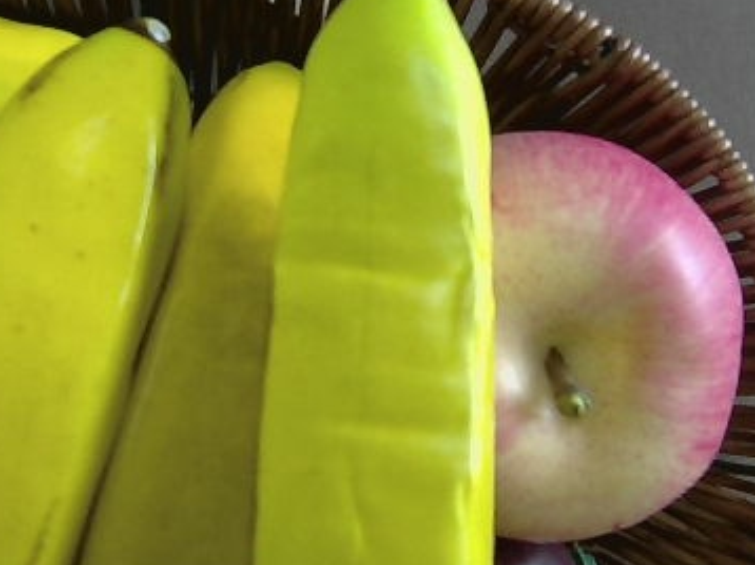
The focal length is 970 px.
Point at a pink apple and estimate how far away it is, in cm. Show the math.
Location: (616, 283)
Endpoints: (616, 147), (621, 529)
Size in pixels = sqrt((621 - 616)**2 + (529 - 147)**2) = 382 px
Physical size ~ 7.2 cm
Distance = focal length * physical size / size in pixels = 970 * 7.2 / 382 = 18.3 cm
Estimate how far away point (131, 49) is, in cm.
16.6
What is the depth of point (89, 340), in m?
0.147
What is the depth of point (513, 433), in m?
0.177
